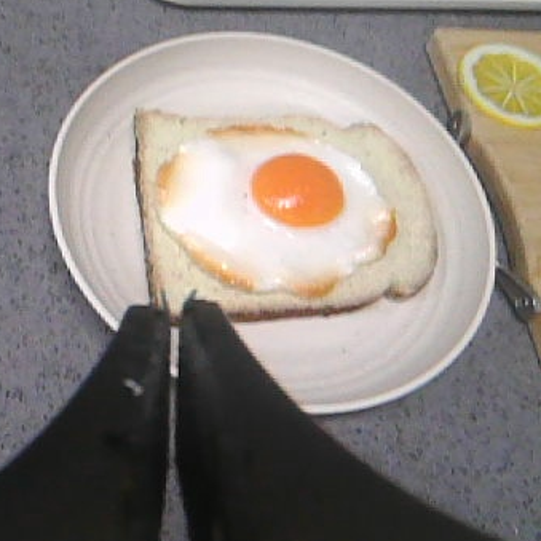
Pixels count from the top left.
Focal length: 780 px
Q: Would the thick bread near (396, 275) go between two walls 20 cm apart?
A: Yes
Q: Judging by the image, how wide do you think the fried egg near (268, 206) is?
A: ~10.6 cm
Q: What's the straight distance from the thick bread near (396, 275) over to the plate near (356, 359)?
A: ~4.1 cm
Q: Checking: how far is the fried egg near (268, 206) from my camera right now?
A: ~33.9 cm
